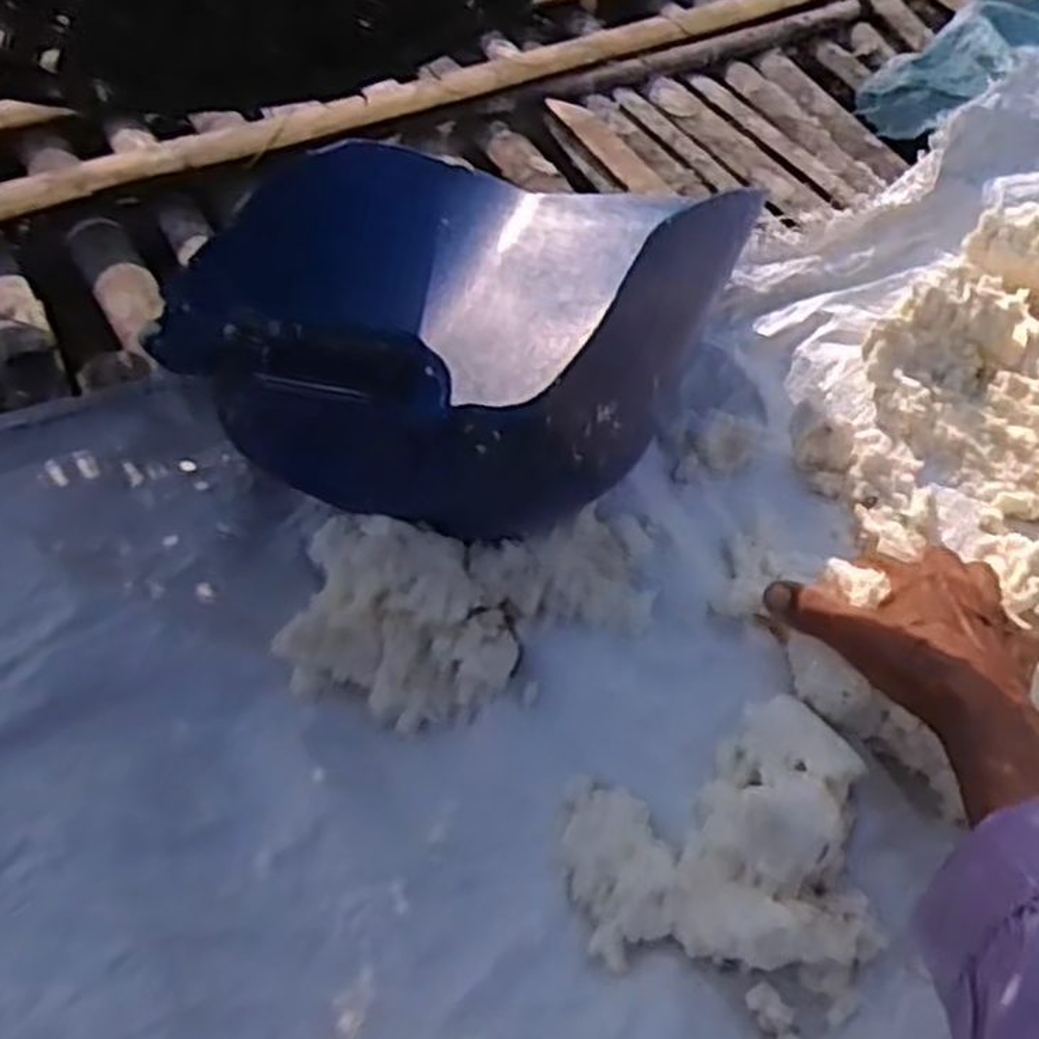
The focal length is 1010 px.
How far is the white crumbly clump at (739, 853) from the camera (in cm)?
47.8
